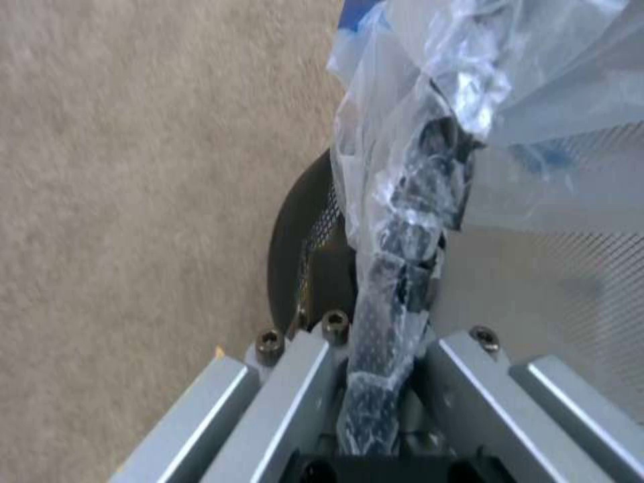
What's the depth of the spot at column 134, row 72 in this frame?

From the viewpoint of this photo, the spot at column 134, row 72 is 36.2 centimetres away.

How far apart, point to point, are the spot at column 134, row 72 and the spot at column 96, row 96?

The spot at column 134, row 72 and the spot at column 96, row 96 are 4.4 centimetres apart.

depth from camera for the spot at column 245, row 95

From the lens, the spot at column 245, row 95 is about 38.2 centimetres away.

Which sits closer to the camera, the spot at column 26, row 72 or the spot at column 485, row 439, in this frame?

Weighing the spot at column 26, row 72 against the spot at column 485, row 439 for camera distance, the nearer is the spot at column 485, row 439.

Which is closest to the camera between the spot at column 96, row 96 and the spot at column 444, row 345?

In the comparison between the spot at column 96, row 96 and the spot at column 444, row 345, the closer to the camera is the spot at column 444, row 345.

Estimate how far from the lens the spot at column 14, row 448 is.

The image puts the spot at column 14, row 448 at a depth of 31.1 centimetres.

